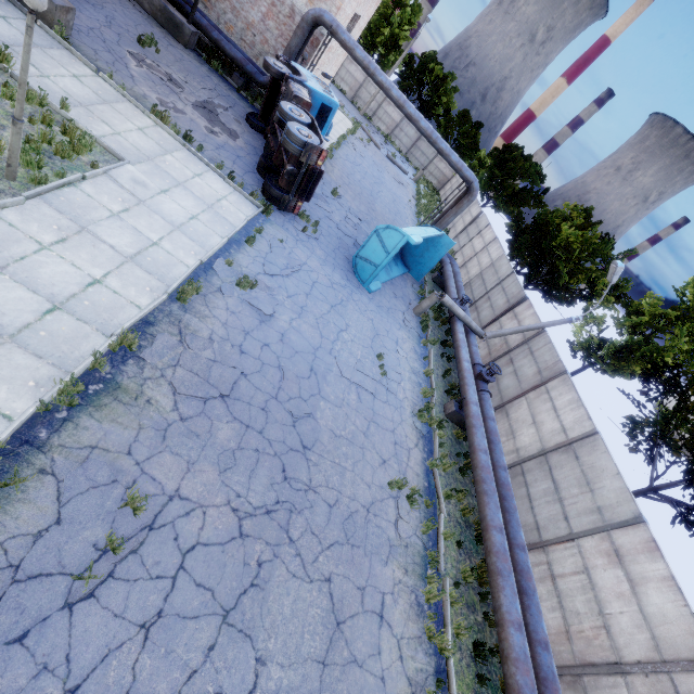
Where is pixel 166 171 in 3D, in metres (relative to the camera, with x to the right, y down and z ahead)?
(-5.41, -5.24, 10.39)

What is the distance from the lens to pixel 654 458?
13953 millimetres

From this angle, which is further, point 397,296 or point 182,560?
point 397,296

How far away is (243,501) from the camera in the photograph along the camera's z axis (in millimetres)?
6391

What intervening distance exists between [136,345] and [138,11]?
1841 centimetres

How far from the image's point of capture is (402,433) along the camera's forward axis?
10773mm

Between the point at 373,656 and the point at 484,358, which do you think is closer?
the point at 373,656

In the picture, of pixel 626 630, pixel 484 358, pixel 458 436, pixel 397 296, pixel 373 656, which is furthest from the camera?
pixel 484 358

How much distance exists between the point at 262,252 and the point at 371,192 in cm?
1543

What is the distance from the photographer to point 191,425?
21.5 ft

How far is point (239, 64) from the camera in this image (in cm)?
1766

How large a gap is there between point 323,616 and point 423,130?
20665mm

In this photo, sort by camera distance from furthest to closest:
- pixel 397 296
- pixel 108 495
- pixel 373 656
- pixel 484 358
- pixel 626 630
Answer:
pixel 484 358, pixel 397 296, pixel 626 630, pixel 373 656, pixel 108 495

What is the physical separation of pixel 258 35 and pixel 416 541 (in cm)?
2453

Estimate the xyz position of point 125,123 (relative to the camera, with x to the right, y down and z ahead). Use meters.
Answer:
(-6.66, -6.72, 10.41)

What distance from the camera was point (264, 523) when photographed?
6.41 m

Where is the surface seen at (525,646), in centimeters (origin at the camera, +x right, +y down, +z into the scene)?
(369, 620, 717)

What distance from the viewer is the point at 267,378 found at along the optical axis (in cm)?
841

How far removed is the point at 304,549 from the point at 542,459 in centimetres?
962

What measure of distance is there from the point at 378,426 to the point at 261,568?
16.7 feet

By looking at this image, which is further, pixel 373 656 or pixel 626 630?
pixel 626 630

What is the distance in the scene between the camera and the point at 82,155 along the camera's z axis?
8531 millimetres

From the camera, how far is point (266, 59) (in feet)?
48.7
